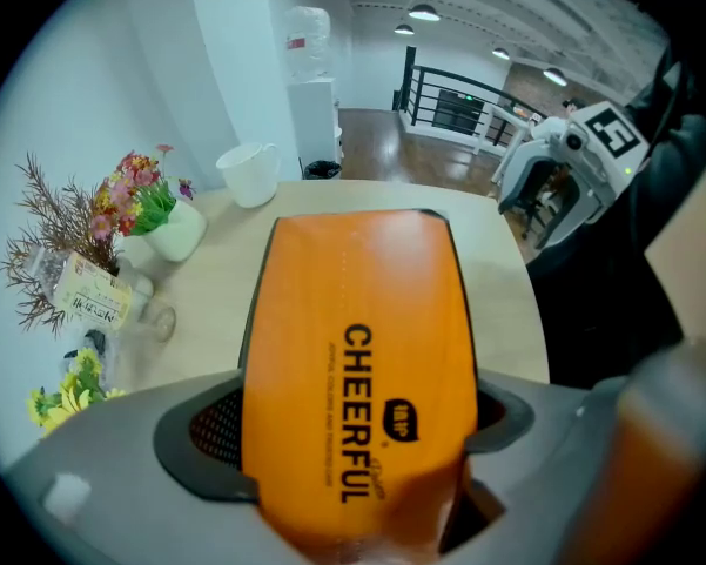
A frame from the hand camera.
How far off is the tissue pack seen at 356,329 from whoever took this picture (centimeters)? A rough figure will do. Use a full sentence. In this image, the depth of the tissue pack seen at 356,329 is roughly 8 centimeters.
Camera distance of pixel 397,168 (centimeters)? A rough figure will do. Use a full sentence. Relative to the camera, pixel 397,168 sits at a depth of 158 centimeters.
At what distance from the camera does pixel 402,176 appear (centimeters)? A rough figure will do. Use a full sentence. Pixel 402,176 appears at a camera distance of 151 centimeters.
Please determine how far apart the tissue pack seen at 356,329 and pixel 493,165 are. Report lengths in centimeters. A rough figure will do. Use a full sentence. The direct distance between the tissue pack seen at 356,329 and pixel 493,165 works out to 304 centimeters.
How much extra distance from the camera does pixel 454,152 have compared with pixel 471,249 (centimeters)? A rough figure will do. Use a full sentence. Taking pixel 471,249 as the reference, pixel 454,152 is farther away by 159 centimeters.
Which one is more distant from the lens: pixel 493,165 or pixel 264,234? Use a full sentence. Of pixel 493,165 and pixel 264,234, the one sitting further away is pixel 493,165.
